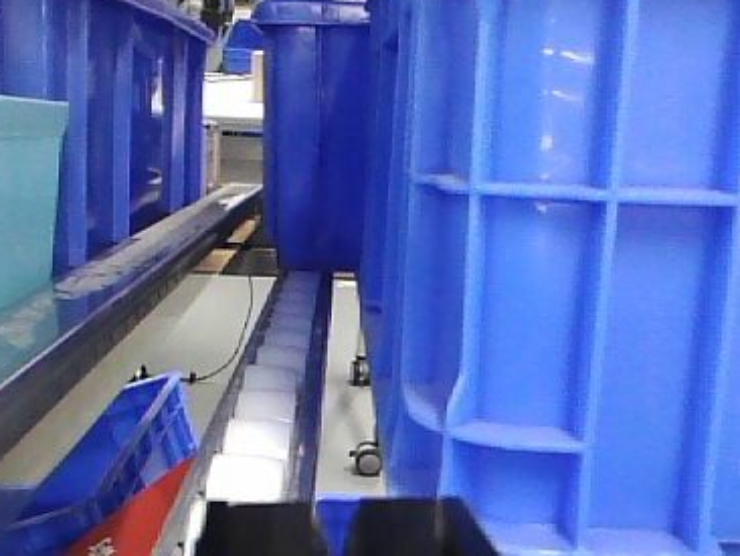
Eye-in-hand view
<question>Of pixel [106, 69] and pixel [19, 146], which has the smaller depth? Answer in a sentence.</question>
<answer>Pixel [106, 69] and pixel [19, 146] differ in depth, and the closer of them is pixel [19, 146].</answer>
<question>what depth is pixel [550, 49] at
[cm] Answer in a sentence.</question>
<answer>Pixel [550, 49] has a depth from the camera of 22.0 cm.</answer>
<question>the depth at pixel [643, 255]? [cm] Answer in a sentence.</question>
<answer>From the viewpoint of this photo, pixel [643, 255] is 23.0 cm away.</answer>
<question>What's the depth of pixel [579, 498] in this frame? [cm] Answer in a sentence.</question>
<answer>From the viewpoint of this photo, pixel [579, 498] is 23.9 cm away.</answer>
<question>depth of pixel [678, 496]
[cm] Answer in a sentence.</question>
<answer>Pixel [678, 496] has a depth from the camera of 24.4 cm.</answer>
